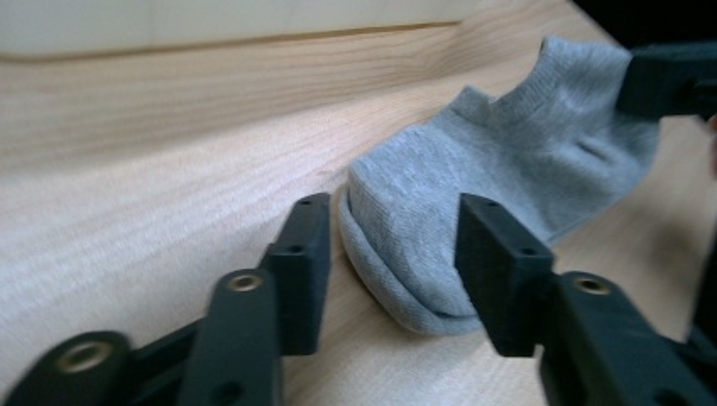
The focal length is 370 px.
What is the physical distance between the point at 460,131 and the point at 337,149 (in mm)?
61

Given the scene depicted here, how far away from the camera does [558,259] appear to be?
6.79 inches

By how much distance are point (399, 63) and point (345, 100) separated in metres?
0.055

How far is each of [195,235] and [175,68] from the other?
70 mm

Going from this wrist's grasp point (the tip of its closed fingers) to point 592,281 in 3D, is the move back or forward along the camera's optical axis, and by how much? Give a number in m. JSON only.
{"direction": "back", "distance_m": 0.046}

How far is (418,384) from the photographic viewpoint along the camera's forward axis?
0.369ft

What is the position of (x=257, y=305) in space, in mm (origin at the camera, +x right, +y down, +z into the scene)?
(-17, 17, 62)

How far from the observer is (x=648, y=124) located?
15.0cm

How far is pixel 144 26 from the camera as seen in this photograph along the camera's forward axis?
12.3 cm

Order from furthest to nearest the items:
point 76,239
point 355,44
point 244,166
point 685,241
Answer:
point 685,241 → point 355,44 → point 244,166 → point 76,239

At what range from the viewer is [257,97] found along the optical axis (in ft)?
0.481

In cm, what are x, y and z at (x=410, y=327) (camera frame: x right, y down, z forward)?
(1.5, 3.7, 10.9)

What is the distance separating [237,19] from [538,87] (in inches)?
4.84

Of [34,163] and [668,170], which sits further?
[668,170]

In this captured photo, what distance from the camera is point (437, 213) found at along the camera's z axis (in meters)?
0.126

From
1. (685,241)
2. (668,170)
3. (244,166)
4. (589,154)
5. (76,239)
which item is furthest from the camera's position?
(668,170)

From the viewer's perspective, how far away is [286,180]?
13.2 centimetres

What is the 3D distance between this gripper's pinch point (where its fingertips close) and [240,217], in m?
0.047

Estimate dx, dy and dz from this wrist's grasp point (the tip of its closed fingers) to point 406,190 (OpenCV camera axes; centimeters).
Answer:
(0.7, -1.2, 1.5)

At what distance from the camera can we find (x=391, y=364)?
112mm

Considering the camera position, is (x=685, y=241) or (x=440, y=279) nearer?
(x=440, y=279)

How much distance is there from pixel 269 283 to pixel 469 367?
8.7 cm

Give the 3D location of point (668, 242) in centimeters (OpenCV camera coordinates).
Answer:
(19.4, 2.5, 22.7)

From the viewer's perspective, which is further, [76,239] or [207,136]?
[207,136]

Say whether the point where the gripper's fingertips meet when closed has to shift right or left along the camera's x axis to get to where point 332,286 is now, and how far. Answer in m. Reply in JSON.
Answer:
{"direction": "left", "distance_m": 0.018}

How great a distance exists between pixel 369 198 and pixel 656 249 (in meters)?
0.203

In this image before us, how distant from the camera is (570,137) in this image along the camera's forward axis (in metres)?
0.156
